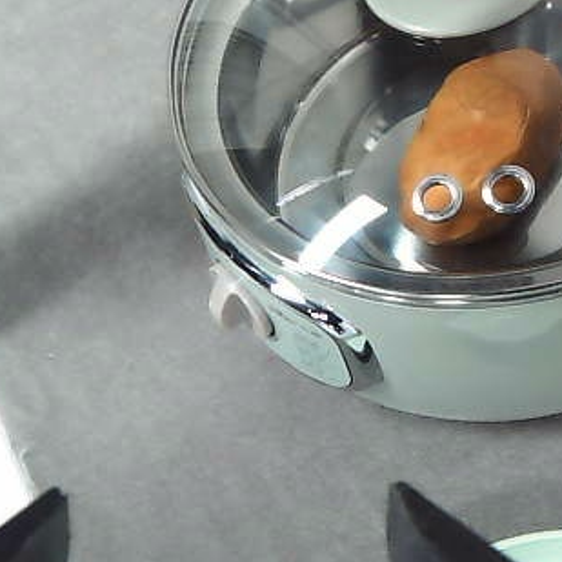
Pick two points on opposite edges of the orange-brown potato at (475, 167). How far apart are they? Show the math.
Physical span ≈ 9.0 cm
Edge pixels: (437, 244), (534, 51)
Span in pixels = √((534 − 437)² + (244 − 51)²) = 216 px
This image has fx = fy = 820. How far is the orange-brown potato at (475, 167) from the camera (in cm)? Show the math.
Distance = focal length × physical span ÷ span in pixels = 820 × 9.0 ÷ 216 = 34.2 cm
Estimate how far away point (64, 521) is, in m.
0.123
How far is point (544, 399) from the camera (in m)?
0.329
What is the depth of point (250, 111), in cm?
38.8
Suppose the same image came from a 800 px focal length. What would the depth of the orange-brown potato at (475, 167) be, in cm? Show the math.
Distance = focal length × physical span ÷ span in pixels = 800 × 9.0 ÷ 216 = 33.3 cm
